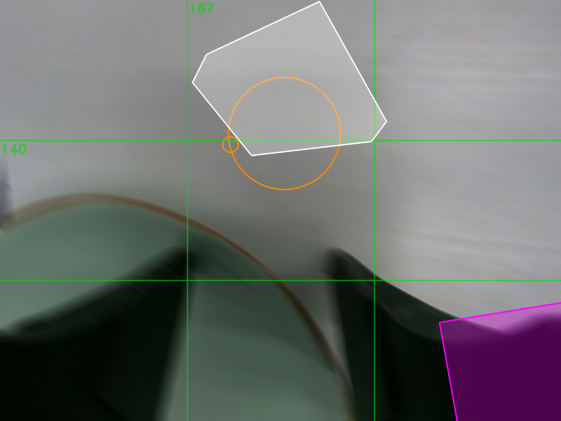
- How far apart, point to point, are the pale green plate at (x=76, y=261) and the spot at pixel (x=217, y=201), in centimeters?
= 8.2
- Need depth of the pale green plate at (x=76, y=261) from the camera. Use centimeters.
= 17.4
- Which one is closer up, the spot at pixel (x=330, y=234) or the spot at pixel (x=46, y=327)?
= spot at pixel (x=46, y=327)
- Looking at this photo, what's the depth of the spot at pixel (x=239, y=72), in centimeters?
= 13.7
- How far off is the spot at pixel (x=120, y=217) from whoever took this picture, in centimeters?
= 16.2
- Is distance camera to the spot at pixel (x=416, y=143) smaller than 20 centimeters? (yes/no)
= yes
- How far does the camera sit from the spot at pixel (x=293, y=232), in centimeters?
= 15.0
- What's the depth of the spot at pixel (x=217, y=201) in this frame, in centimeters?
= 15.2
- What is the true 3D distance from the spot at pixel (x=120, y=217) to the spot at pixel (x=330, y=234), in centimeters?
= 9.4
